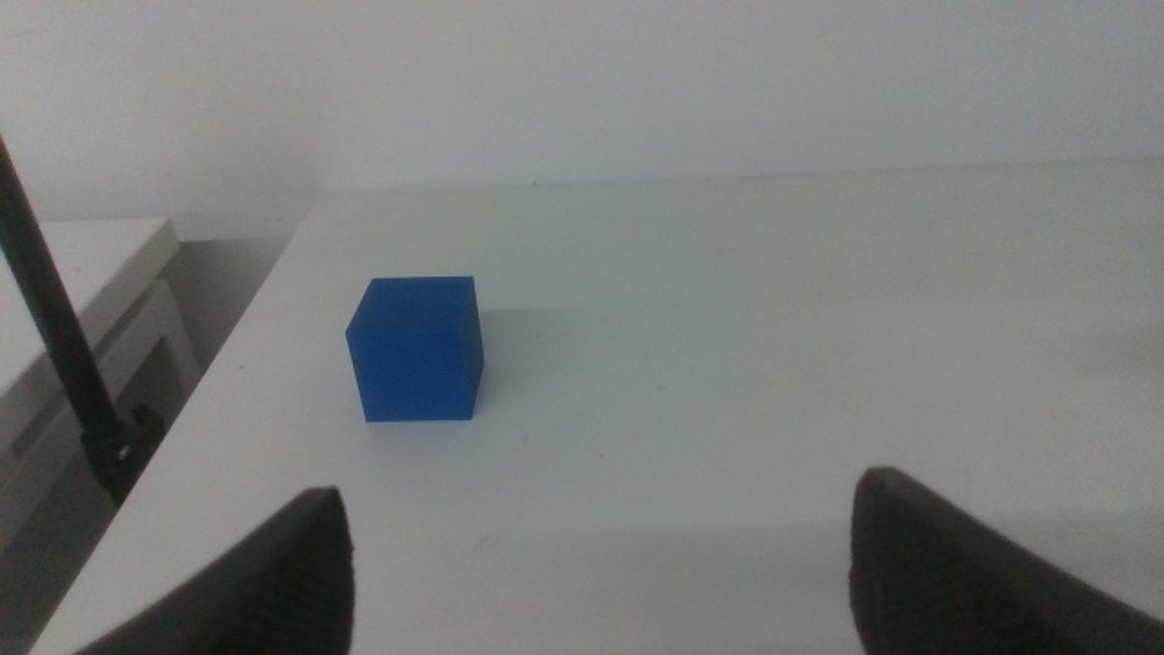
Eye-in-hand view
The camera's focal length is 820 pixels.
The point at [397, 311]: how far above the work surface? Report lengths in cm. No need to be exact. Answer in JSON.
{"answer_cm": 5}

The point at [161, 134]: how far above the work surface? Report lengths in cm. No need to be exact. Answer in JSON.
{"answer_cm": 6}

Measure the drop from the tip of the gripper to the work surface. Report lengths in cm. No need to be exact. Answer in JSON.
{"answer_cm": 15}

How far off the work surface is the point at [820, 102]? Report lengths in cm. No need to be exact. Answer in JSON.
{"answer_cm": 6}

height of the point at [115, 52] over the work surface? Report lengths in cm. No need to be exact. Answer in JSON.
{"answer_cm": 12}

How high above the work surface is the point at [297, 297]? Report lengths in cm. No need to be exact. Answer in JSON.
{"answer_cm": 0}

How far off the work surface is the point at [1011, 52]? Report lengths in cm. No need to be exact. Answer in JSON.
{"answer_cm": 9}

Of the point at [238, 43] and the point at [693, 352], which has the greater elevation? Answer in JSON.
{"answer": "point at [238, 43]"}

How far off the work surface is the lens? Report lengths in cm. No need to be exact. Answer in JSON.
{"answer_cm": 24}

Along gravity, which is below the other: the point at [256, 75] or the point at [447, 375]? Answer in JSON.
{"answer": "point at [447, 375]"}

